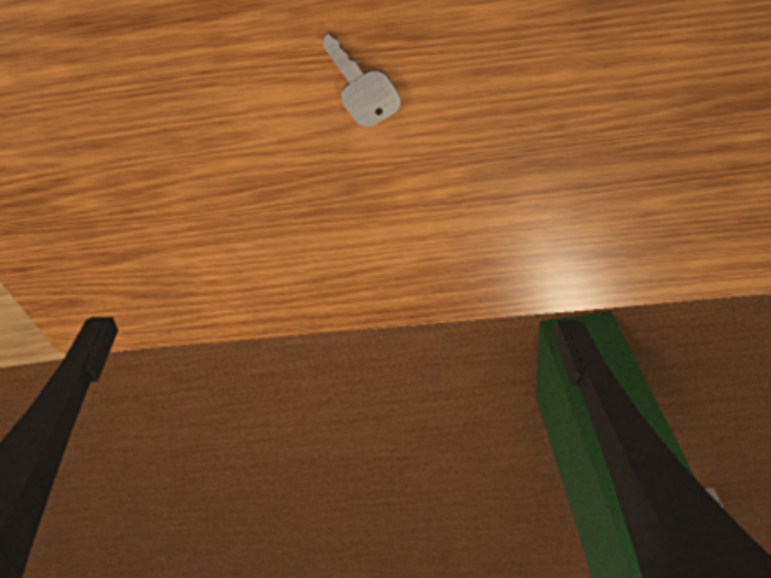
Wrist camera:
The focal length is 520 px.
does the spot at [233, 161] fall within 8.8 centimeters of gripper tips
no
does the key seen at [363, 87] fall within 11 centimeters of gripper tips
no
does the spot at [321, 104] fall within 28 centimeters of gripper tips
yes
